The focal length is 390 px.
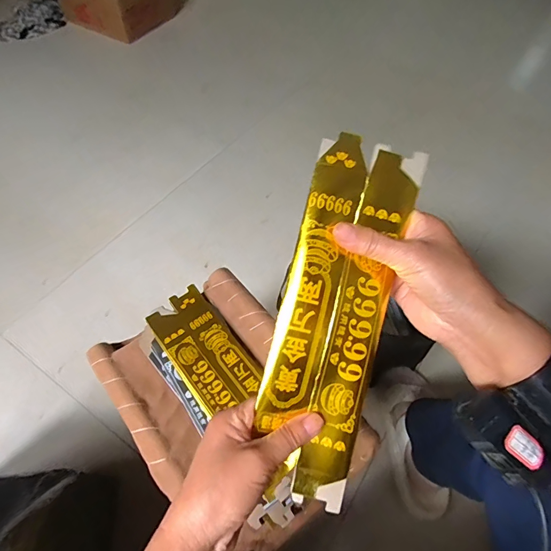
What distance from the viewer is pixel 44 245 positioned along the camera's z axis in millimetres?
1009

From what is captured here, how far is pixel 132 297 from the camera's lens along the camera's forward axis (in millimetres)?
907

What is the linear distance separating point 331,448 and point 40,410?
2.303 ft

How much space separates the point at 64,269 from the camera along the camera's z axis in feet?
3.087

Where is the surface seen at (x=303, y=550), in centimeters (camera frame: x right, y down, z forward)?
(5.1, 50.0, 70.9)

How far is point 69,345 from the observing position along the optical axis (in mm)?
839

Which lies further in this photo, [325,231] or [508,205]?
[508,205]

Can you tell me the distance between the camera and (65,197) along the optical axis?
112.2 cm

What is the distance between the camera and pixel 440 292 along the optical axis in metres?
0.272

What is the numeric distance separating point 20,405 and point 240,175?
0.744m

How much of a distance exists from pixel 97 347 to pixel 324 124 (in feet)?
4.108

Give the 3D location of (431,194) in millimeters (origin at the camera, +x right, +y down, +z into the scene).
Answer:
(531, -278, 1332)

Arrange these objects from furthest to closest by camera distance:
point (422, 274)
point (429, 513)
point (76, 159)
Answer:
point (76, 159) → point (429, 513) → point (422, 274)

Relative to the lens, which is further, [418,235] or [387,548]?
[387,548]

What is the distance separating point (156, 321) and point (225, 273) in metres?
0.126

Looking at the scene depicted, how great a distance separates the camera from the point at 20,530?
1.186 feet

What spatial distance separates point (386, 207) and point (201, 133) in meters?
1.058

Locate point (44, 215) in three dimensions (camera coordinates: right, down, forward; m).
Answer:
(-0.640, -0.167, 1.081)

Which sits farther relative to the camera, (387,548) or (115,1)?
(115,1)

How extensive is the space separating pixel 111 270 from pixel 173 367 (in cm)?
48.2

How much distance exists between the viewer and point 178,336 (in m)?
0.531

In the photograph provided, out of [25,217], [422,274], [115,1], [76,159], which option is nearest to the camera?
[422,274]

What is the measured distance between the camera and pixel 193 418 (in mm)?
488
